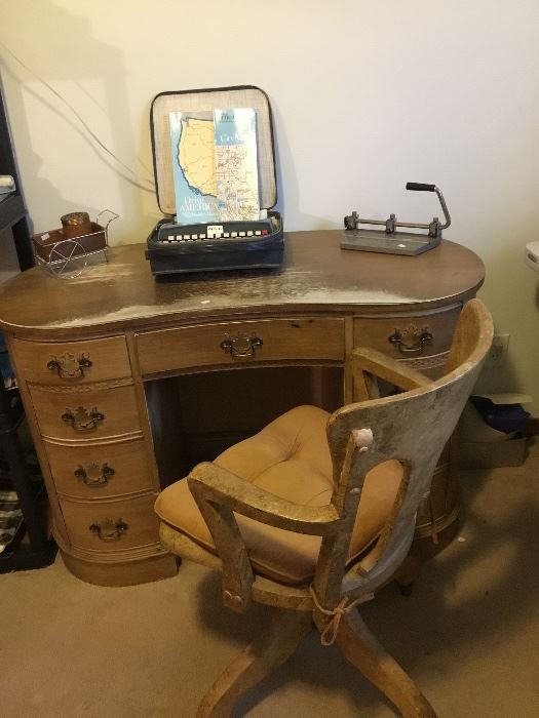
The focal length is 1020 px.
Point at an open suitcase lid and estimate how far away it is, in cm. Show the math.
Pixel: (203, 105)
Edges: (152, 137), (272, 133)
Size in the image = sqrt((272 - 152)**2 + (137 - 133)**2) = 120 px
Actual size ~ 27.9 cm
Distance = focal length * actual size / size in the image = 1020 * 27.9 / 120 = 237.2 cm
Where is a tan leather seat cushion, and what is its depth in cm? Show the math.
Pixel: (291, 480)
Edges: (157, 513), (401, 476)
Size in the image = sqrt((401 - 157)**2 + (513 - 476)**2) = 247 px
Actual size ~ 47.4 cm
Distance = focal length * actual size / size in the image = 1020 * 47.4 / 247 = 195.7 cm
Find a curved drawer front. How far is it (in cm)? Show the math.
Pixel: (241, 344)
Edges: (139, 352), (342, 335)
Size in the image = sqrt((342 - 139)**2 + (352 - 335)**2) = 204 px
Actual size ~ 42.3 cm
Distance = focal length * actual size / size in the image = 1020 * 42.3 / 204 = 211.5 cm
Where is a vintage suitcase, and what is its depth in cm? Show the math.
Pixel: (216, 233)
Edges: (209, 89), (216, 270)
Size in the image = sqrt((216 - 209)**2 + (270 - 89)**2) = 181 px
Actual size ~ 38.8 cm
Distance = focal length * actual size / size in the image = 1020 * 38.8 / 181 = 218.7 cm
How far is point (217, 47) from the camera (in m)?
2.323
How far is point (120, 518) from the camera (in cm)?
228.0
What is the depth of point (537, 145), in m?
2.418
